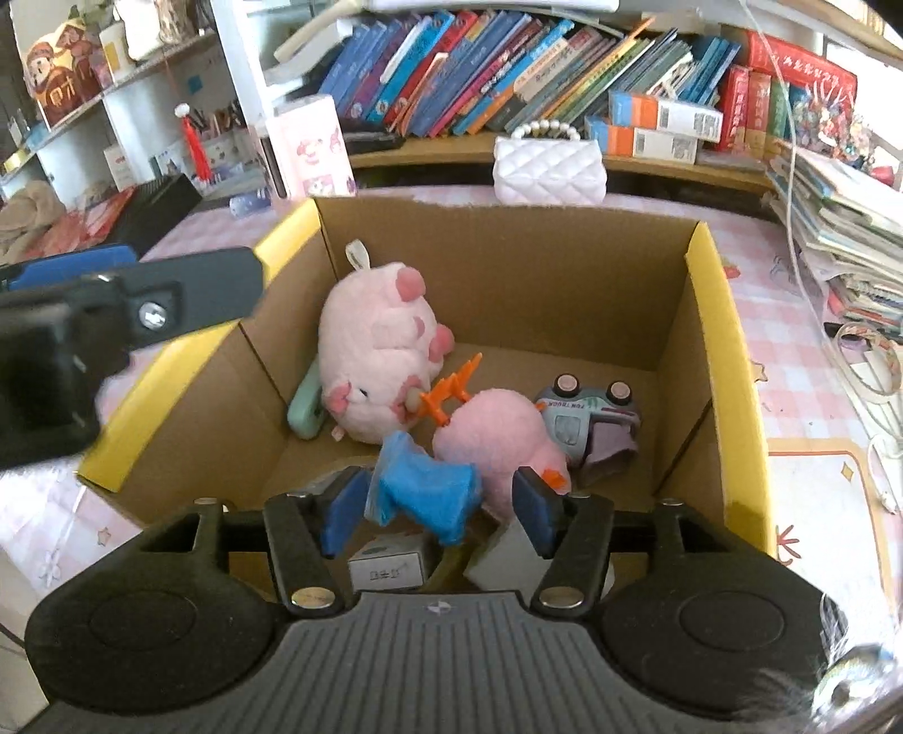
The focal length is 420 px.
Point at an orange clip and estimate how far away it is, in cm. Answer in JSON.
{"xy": [448, 392], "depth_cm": 20.6}
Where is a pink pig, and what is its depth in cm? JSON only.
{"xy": [378, 362], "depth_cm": 22.3}
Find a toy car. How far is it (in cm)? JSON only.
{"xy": [581, 413], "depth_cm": 20.1}
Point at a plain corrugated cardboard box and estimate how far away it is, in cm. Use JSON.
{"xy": [508, 283], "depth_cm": 24.7}
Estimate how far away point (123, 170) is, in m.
0.66
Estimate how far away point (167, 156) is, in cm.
66.7
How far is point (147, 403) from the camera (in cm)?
15.2
